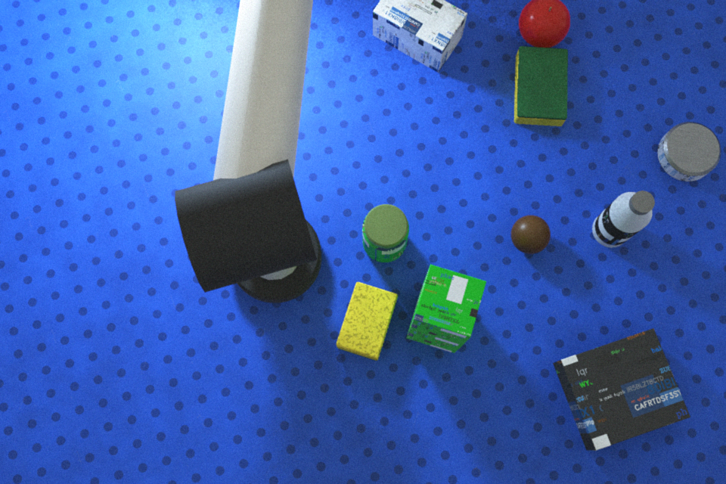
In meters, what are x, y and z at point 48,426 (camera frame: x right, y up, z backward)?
(-0.445, -0.261, -1.190)

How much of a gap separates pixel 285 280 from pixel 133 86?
0.400 meters

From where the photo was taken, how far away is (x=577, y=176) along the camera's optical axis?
1.271m

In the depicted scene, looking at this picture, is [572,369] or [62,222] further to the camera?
[62,222]

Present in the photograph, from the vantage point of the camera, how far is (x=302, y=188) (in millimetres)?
1268

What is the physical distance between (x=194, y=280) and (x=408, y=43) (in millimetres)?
479

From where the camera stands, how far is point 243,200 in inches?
30.55

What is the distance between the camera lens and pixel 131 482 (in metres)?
1.172

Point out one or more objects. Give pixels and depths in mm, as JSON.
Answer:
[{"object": "ball", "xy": [530, 234], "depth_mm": 1194}, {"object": "box", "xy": [420, 29], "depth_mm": 1244}]

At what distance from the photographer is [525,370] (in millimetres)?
1205

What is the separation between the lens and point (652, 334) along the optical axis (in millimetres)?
1165

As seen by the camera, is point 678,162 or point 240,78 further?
point 678,162

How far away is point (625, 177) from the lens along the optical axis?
4.168ft

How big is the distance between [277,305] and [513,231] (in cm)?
35.9

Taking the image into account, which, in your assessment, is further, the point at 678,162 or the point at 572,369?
the point at 678,162

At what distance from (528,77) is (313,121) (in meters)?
0.334

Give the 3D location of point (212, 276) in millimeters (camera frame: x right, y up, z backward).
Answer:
(-140, -32, -786)

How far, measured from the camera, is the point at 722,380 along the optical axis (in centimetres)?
120.1
